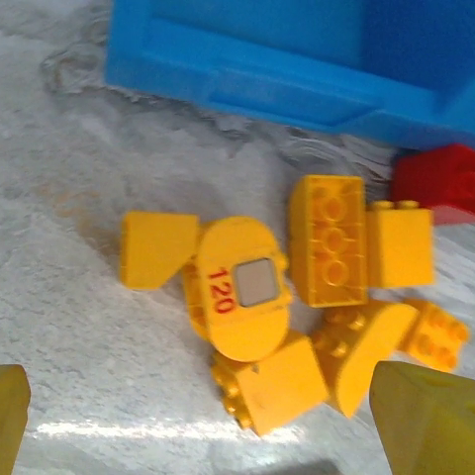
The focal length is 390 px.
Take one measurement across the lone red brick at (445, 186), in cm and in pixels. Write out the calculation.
Real size: about 4.2 cm
Endpoints: (445, 146), (445, 223)
Apparent size = 223 - 146 = 77 px
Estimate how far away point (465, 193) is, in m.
0.192
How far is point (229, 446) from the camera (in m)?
0.197
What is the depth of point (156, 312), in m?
0.189
